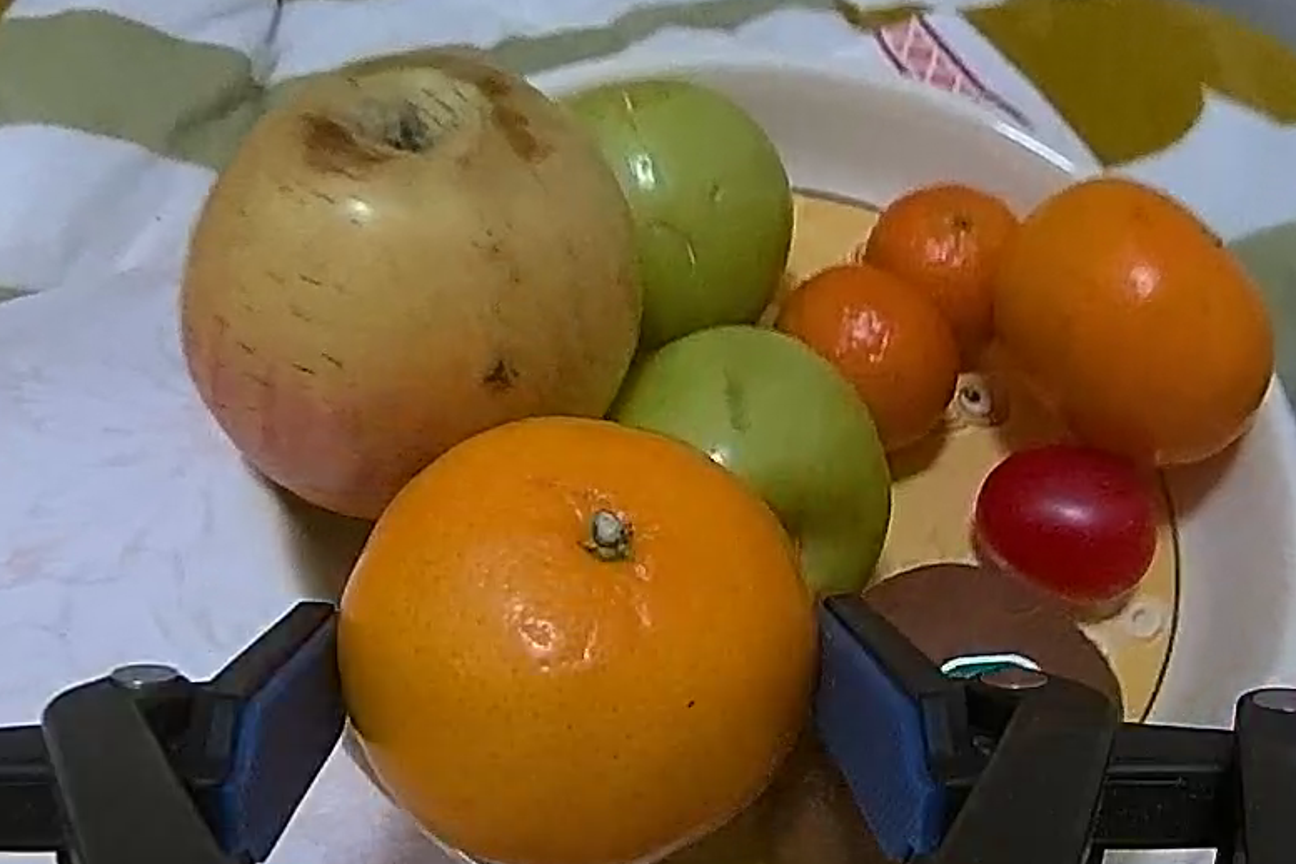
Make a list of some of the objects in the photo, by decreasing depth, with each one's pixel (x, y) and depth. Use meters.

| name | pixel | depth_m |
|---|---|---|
| green fruit | [708, 192] | 0.234 |
| green fruit | [764, 406] | 0.196 |
| brown round fruit | [402, 261] | 0.168 |

